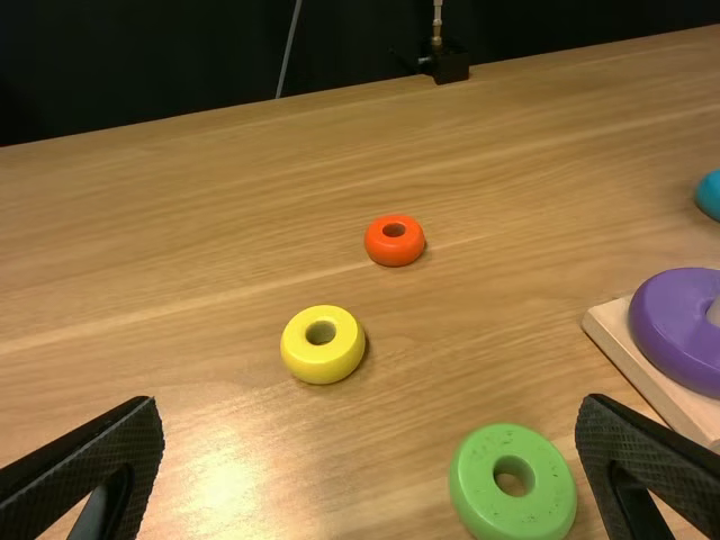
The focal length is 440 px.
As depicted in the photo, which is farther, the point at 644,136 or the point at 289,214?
the point at 644,136

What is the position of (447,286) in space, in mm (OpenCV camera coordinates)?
(56, 12, 299)

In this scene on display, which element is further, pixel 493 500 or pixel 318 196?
pixel 318 196

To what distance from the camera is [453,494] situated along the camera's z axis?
0.611 ft

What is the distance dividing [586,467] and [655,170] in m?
0.394

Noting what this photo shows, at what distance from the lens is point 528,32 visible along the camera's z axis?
0.709 meters

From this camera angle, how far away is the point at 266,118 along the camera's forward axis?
1.740 ft

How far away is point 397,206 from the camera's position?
0.372m

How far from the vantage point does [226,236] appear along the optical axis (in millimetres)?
359

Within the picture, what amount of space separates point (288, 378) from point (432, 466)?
93mm

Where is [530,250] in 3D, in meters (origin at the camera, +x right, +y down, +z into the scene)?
(0.121, -0.013, 0.319)

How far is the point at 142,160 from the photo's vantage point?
0.473m

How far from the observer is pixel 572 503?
175 millimetres

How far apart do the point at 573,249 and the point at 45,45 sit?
0.675 meters

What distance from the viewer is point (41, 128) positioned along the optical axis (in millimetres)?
623

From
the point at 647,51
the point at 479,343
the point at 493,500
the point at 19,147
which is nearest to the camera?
the point at 493,500

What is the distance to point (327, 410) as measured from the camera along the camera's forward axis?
0.236 metres

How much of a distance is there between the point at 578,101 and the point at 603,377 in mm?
380

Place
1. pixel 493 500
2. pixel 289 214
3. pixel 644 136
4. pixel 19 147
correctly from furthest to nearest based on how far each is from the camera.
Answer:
pixel 19 147 → pixel 644 136 → pixel 289 214 → pixel 493 500

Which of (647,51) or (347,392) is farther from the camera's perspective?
(647,51)

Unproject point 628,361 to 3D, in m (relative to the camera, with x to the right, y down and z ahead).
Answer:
(0.138, 0.049, 0.228)

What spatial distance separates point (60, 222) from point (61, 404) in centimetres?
21.3

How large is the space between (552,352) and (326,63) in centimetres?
58.7
